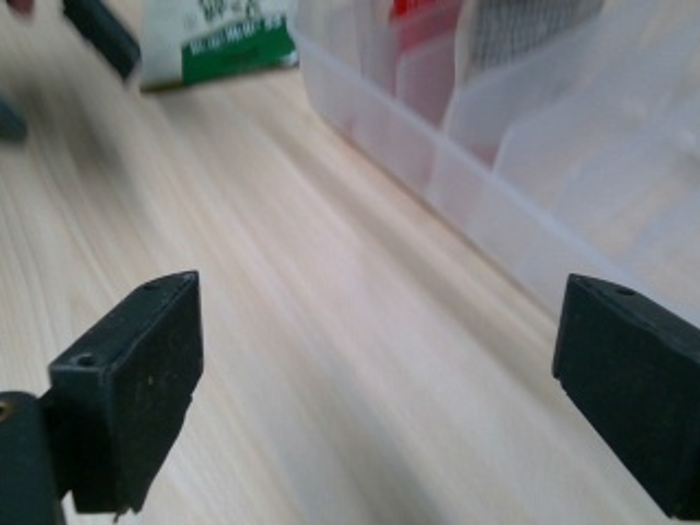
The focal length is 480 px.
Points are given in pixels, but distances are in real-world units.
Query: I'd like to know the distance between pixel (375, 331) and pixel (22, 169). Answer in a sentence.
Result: The direct distance between pixel (375, 331) and pixel (22, 169) works out to 21.1 centimetres.
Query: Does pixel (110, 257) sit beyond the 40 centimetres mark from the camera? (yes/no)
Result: No.
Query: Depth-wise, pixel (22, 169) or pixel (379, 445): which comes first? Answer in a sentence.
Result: From the camera's viewpoint, the closer of pixel (22, 169) and pixel (379, 445) is pixel (379, 445).
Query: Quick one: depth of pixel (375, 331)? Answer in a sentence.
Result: From where the picture was taken, pixel (375, 331) is about 18.6 centimetres away.
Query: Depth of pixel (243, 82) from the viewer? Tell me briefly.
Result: The distance between the lens and pixel (243, 82) is 28.3 centimetres.
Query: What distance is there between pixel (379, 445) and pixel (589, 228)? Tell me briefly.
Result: The estimated distance from pixel (589, 228) to pixel (379, 445) is 13.1 centimetres.
